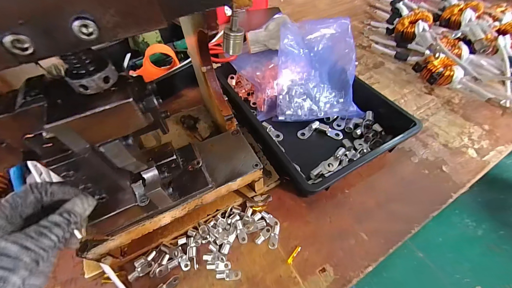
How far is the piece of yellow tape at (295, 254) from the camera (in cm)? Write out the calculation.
Endpoints: (299, 246), (288, 263)
Real size ≈ 3.1 cm
Size in pixels = sqrt((299 - 288)^2 + (263 - 246)^2) = 20 px
Focal length ≈ 220 px
Depth = focal length * real size / size in pixels = 220 * 3.1 / 20 = 34.1 cm
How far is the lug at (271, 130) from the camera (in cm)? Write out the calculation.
Endpoints: (262, 123), (282, 139)
Real size ≈ 5.3 cm
Size in pixels = sqrt((282 - 262)^2 + (139 - 123)^2) = 26 px
Depth = focal length * real size / size in pixels = 220 * 5.3 / 26 = 44.8 cm
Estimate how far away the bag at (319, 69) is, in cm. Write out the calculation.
Endpoints: (321, 18), (321, 118)
Real size ≈ 20.5 cm
Size in pixels = 118 - 18 = 100 px
Depth = focal length * real size / size in pixels = 220 * 20.5 / 100 = 45.1 cm
